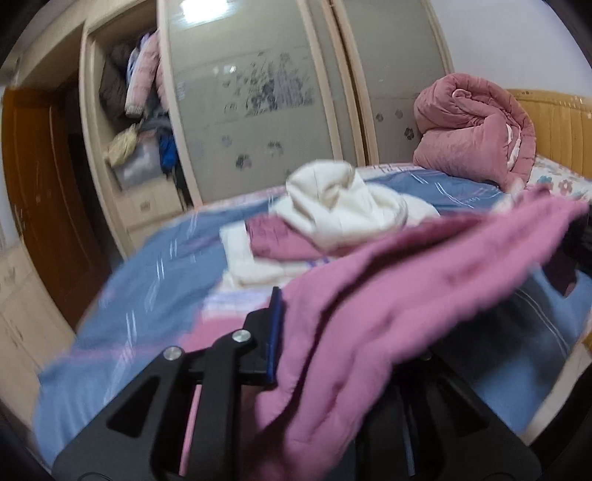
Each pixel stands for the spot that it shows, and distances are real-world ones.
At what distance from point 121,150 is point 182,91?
473 millimetres

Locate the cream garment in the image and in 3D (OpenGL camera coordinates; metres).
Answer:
(340, 207), at (0.076, 0.048, -0.383)

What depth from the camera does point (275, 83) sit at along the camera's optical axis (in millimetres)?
952

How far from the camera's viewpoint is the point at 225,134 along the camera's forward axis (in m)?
1.009

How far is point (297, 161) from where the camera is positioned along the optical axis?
1129mm

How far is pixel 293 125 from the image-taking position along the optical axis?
1056 mm

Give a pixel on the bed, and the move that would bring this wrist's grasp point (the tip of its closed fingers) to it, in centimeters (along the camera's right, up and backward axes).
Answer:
[155, 296], offset (-27.7, -8.5, -24.4)

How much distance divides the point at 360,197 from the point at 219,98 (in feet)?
3.125

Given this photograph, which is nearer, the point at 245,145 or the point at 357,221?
the point at 357,221

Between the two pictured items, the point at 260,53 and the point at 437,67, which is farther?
the point at 437,67

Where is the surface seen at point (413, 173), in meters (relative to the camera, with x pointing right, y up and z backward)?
(0.516, 0.272, -0.886)

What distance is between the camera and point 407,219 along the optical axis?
0.385 meters

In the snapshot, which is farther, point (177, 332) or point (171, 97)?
point (171, 97)

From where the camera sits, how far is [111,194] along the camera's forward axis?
1017 millimetres

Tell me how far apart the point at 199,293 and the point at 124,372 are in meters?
0.190

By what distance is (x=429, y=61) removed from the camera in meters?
0.982

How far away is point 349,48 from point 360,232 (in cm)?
120.3

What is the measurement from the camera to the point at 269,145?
1074 millimetres

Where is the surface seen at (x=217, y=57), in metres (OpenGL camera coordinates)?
(-0.398, 0.892, -0.834)
